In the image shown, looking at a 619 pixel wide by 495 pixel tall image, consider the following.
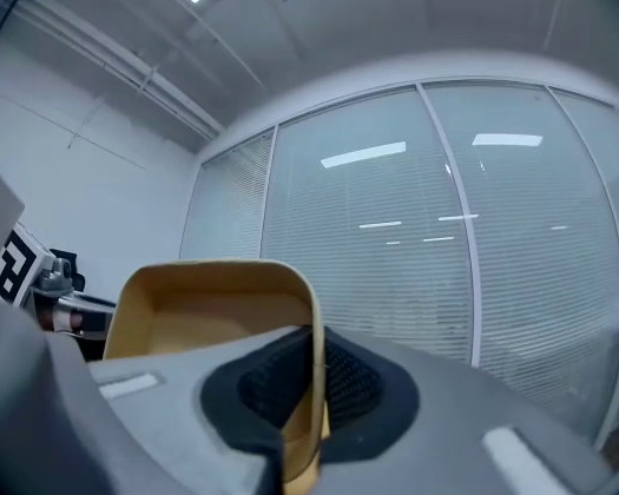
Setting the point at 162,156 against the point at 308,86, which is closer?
the point at 308,86

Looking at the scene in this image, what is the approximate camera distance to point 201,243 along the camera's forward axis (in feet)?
4.704

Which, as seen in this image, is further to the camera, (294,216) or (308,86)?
(308,86)

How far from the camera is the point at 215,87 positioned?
1.689 metres

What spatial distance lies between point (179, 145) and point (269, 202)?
1734 millimetres

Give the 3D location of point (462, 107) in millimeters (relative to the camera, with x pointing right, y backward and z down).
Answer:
(892, -654, -809)

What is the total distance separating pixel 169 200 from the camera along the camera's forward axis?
1.616 metres

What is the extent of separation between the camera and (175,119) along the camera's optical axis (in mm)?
1634

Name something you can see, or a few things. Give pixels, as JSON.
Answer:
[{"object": "container", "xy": [209, 304]}]

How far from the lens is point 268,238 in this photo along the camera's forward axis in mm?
1086

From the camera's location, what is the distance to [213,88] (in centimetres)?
169.3

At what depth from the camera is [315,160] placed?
1.043m

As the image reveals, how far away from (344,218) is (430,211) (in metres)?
0.413

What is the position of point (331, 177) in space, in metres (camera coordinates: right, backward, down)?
(0.126, -0.964, -0.400)

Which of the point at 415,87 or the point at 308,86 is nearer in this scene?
the point at 415,87

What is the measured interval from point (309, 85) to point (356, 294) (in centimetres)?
174.0

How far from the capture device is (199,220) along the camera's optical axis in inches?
59.82

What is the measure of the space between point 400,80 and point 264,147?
3.761ft
